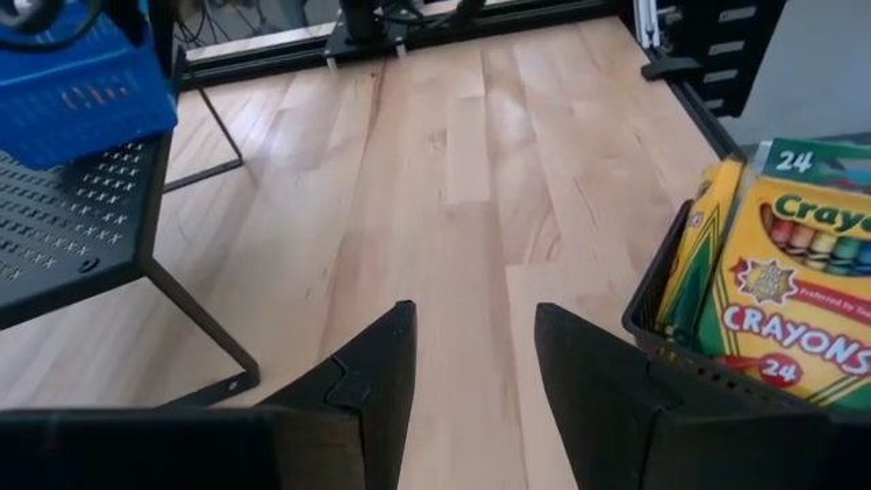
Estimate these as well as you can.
Measure how far the yellow crayon box at (784, 320) is from the gripper's fingertips. I need it in centimetres. Roughly is fine.
Answer: About 17 centimeters from the yellow crayon box at (784, 320).
